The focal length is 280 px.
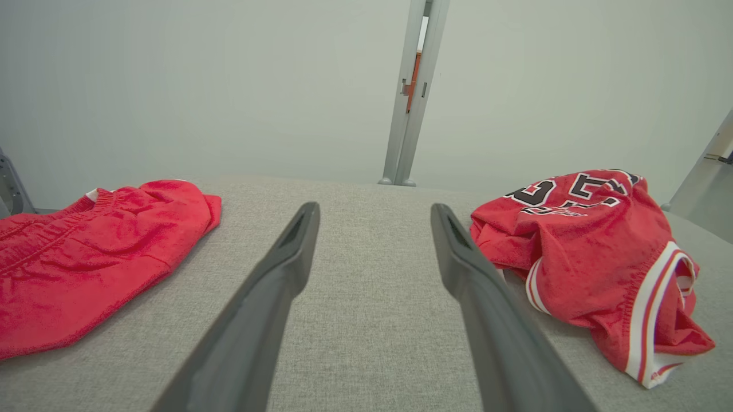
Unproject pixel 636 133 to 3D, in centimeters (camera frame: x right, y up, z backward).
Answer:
(78.9, 18.8, -78.2)

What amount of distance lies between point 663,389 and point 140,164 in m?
0.988

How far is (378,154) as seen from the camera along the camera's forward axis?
0.747 metres

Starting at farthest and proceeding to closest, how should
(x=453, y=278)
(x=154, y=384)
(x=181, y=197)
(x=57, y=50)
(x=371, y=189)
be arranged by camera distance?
1. (x=57, y=50)
2. (x=371, y=189)
3. (x=181, y=197)
4. (x=154, y=384)
5. (x=453, y=278)

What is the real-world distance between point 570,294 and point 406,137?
567 mm

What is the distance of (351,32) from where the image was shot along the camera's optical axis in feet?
1.967

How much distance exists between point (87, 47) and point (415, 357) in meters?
0.849

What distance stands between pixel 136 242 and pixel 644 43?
1.082 metres

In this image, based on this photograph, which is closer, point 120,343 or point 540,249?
point 120,343

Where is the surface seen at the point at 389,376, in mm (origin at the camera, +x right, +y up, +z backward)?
(17, -127, -195)

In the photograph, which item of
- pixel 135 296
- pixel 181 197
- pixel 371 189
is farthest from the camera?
pixel 371 189

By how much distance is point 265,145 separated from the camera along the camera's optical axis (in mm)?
709

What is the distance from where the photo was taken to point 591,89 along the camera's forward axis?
27.83 inches

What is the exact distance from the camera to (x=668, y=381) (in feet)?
0.692

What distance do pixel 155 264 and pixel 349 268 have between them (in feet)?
0.551

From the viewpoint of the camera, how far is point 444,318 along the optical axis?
0.238 metres

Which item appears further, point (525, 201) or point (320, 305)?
point (525, 201)

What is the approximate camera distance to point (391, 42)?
61.7 centimetres

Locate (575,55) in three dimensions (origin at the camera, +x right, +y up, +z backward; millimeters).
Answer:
(511, 348, -661)

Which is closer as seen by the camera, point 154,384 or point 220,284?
point 154,384

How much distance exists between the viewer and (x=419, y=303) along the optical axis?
24.9cm

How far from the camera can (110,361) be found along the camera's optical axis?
179 millimetres

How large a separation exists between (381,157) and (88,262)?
24.28 inches
